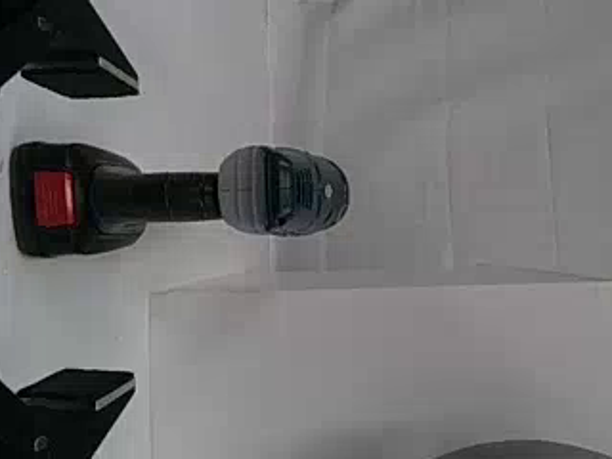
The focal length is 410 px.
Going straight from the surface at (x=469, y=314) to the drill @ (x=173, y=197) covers 252 millimeters.
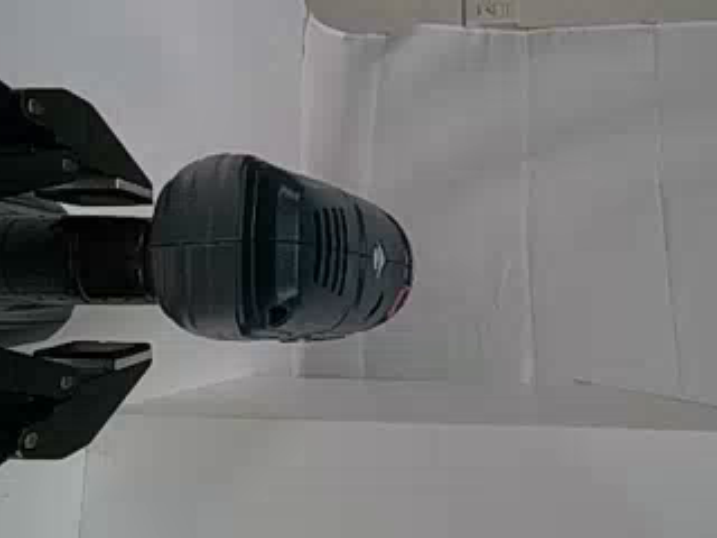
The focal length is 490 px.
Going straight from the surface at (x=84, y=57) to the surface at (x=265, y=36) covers 426 millimeters.
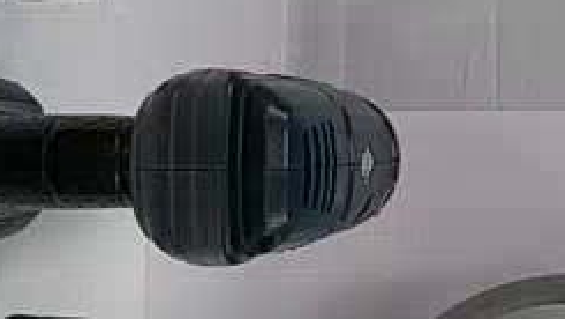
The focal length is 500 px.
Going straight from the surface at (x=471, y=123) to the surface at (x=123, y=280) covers 267 millimeters.
